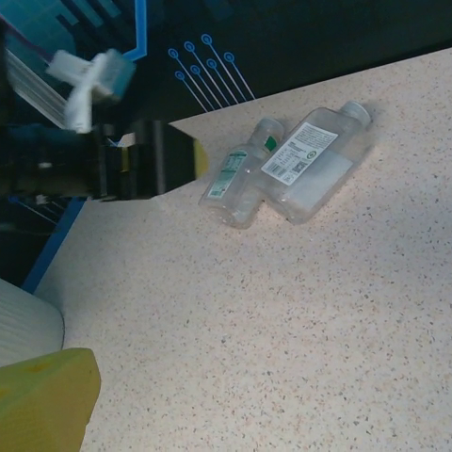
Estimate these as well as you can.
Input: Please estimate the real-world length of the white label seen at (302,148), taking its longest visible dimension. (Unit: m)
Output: Approximately 0.082 m
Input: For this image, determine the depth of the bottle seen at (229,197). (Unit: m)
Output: Approximately 0.457 m
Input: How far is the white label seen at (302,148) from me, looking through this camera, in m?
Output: Approximately 0.445 m
